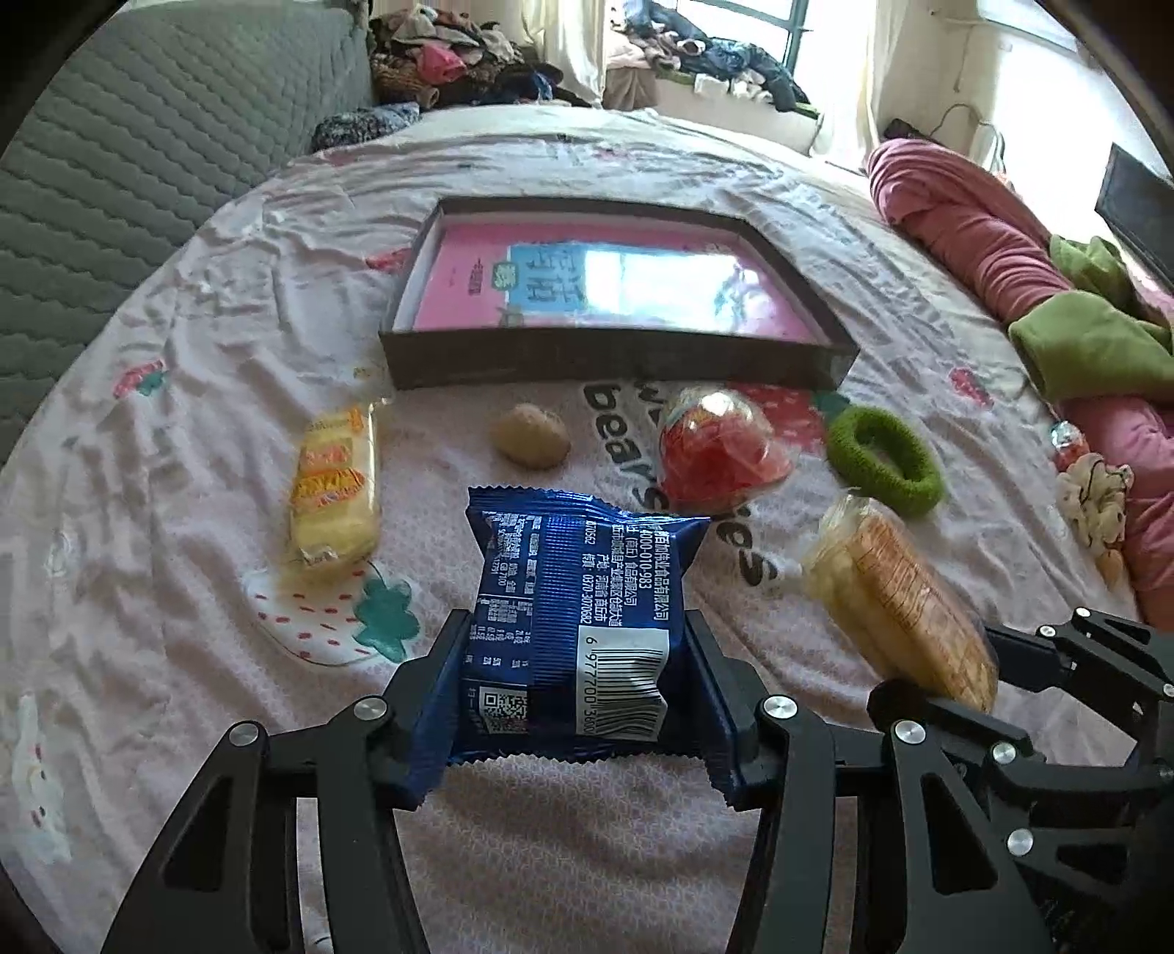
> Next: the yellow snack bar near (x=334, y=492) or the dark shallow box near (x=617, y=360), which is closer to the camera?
yellow snack bar
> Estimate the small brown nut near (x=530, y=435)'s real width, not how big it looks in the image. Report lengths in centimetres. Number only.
3.9
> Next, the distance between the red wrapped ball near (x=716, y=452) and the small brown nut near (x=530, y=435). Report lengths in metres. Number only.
0.086
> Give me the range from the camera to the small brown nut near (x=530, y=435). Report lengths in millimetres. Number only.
208
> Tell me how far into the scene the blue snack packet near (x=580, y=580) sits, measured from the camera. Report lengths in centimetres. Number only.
11.0
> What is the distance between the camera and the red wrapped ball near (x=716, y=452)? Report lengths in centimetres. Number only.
16.8
